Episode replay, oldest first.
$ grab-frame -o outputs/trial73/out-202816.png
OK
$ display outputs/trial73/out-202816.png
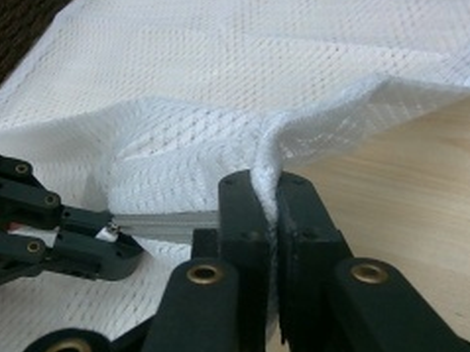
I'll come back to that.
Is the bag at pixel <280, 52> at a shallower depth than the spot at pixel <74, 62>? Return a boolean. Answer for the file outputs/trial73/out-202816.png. True
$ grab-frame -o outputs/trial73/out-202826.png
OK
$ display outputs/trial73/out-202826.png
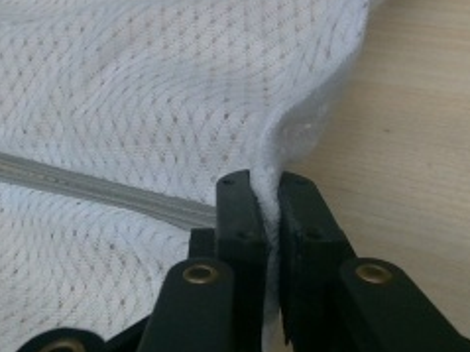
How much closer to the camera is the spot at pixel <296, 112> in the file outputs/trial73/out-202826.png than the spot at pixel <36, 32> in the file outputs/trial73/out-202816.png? 299 mm.
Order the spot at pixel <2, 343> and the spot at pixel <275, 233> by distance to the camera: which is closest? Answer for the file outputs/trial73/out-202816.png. The spot at pixel <275, 233>.
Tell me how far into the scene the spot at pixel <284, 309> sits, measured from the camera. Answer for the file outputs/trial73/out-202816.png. Around 82 mm.
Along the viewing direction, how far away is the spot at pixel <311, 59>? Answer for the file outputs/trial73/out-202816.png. Around 282 mm.
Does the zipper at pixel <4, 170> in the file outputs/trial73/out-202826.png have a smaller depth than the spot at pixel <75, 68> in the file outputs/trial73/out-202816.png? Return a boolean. True
